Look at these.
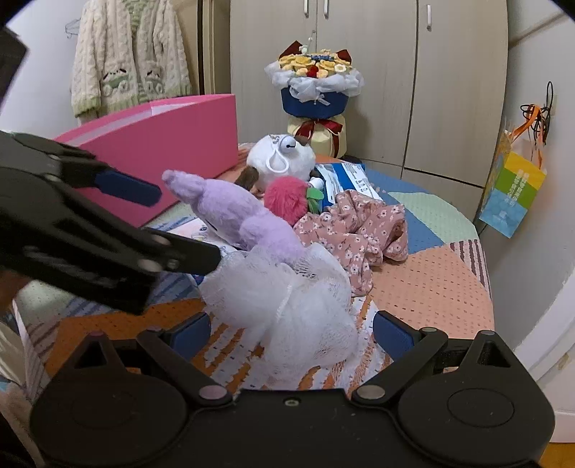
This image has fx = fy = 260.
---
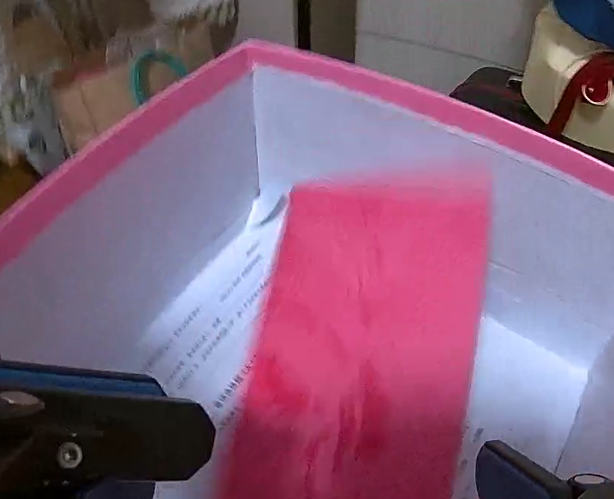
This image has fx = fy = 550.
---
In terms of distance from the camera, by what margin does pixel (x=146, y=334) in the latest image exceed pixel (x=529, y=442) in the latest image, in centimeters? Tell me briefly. Around 3.9 cm, I think.
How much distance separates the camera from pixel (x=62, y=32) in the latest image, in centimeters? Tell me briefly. Depth: 123.9 cm.
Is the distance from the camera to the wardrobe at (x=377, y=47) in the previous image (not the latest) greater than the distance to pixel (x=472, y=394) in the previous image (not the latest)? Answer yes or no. yes
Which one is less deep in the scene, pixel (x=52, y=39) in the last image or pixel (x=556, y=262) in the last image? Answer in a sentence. Pixel (x=556, y=262) in the last image is closer.
